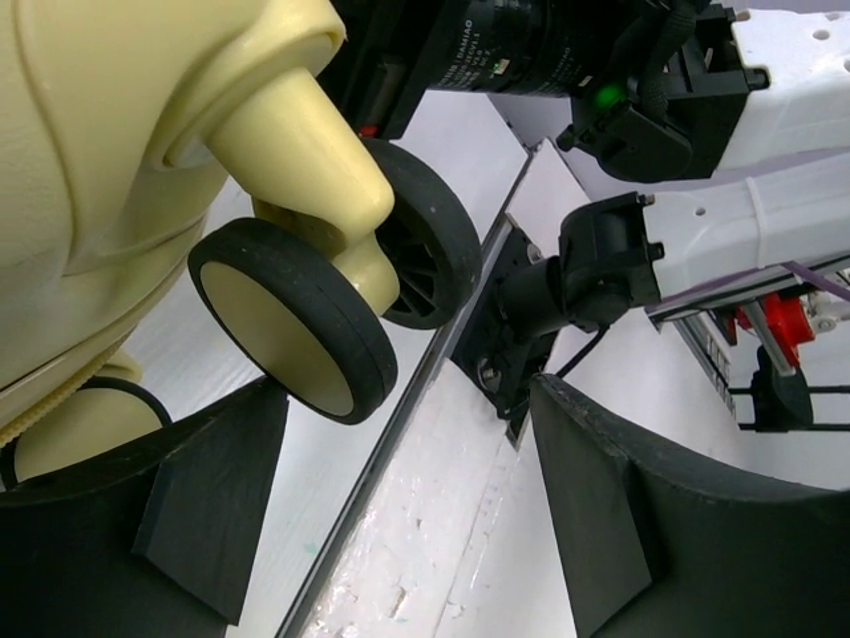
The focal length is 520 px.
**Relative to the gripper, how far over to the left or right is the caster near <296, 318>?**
1.9 centimeters left

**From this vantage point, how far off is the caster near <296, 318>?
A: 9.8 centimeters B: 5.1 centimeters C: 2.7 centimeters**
A

